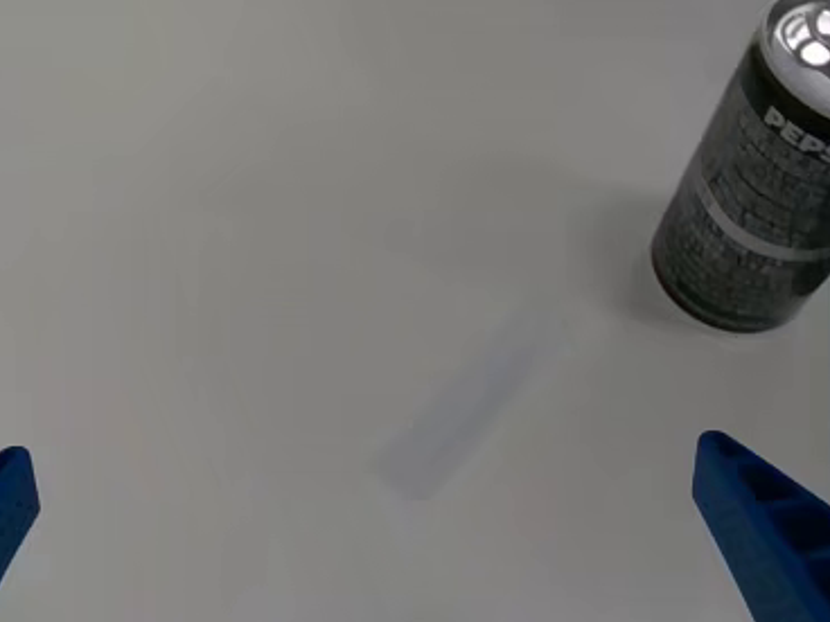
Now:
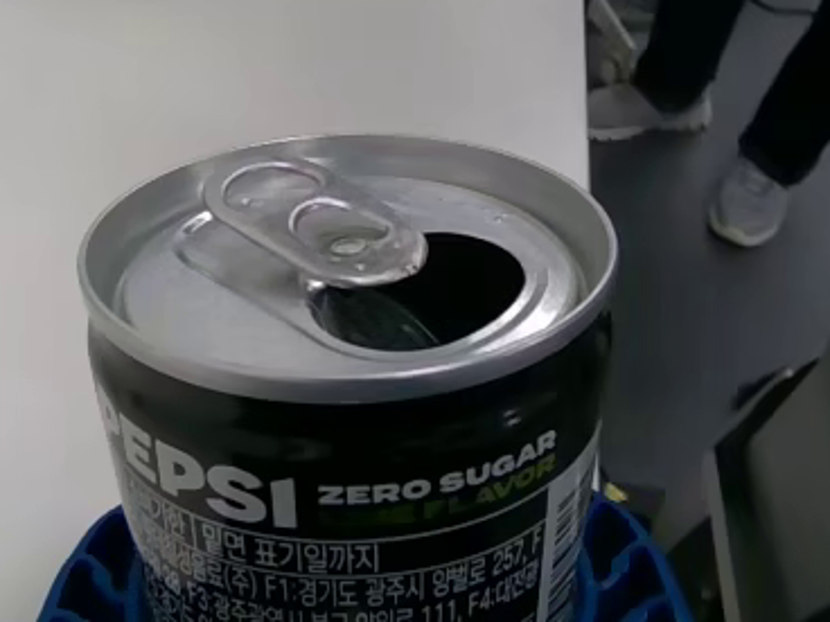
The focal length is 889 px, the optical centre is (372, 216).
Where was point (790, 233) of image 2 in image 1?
out of view
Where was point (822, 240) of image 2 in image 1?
out of view
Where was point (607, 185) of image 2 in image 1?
hidden
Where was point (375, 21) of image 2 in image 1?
out of view
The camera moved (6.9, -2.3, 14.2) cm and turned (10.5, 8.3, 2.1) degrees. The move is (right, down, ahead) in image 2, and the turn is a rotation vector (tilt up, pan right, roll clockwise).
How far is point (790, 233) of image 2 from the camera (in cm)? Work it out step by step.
Match in image 1: out of view, so can't triangulate
Estimated depth ~ 150.1 cm
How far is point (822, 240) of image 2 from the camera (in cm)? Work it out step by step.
Match in image 1: out of view, so can't triangulate
Estimated depth ~ 149.0 cm
